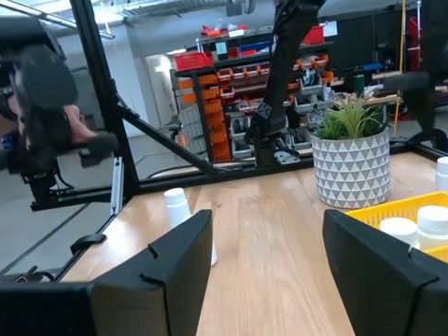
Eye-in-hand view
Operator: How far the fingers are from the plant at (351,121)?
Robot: 44.1 centimeters
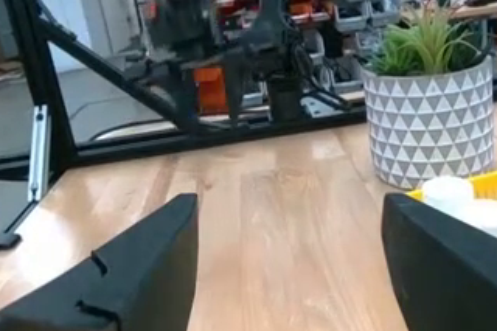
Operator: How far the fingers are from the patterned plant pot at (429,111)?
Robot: 42.7 centimeters
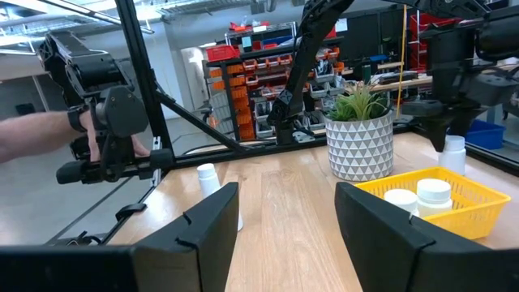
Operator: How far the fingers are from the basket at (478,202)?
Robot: 35.6 centimeters
